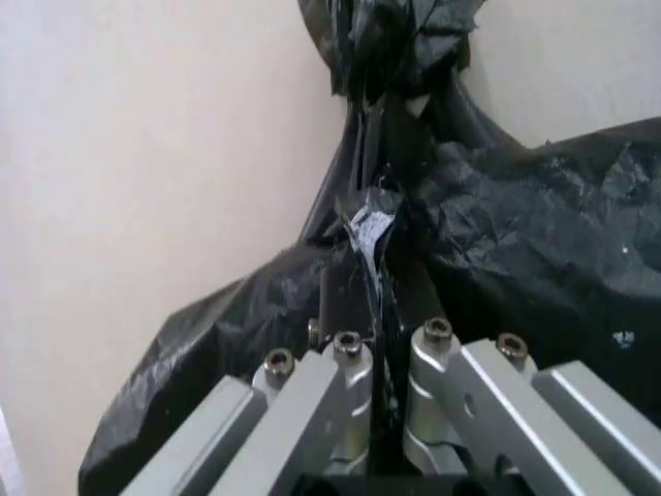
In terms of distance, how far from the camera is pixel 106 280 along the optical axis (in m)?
0.290

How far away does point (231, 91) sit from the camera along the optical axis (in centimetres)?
20.7

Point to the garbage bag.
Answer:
(369,221)

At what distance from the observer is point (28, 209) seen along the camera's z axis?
0.317 m

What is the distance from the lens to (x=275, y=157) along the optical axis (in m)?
0.203

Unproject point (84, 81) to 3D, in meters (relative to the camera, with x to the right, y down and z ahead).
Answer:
(-0.188, -0.098, 0.257)

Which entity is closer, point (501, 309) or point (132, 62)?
point (501, 309)

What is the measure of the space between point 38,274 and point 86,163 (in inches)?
5.04

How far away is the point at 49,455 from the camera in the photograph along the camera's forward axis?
1.286 feet

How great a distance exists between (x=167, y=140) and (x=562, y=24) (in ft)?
0.762

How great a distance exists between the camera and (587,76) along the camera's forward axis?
14.0 cm

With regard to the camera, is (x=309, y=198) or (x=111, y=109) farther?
(x=111, y=109)

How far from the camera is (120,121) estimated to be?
0.249m

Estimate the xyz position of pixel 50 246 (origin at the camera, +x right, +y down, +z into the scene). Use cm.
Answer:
(-26.3, -0.3, 31.4)

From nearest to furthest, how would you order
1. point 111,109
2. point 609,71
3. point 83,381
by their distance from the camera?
point 609,71
point 111,109
point 83,381

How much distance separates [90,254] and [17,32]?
0.149 metres

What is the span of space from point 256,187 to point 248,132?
0.026m

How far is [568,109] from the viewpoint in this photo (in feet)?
0.474
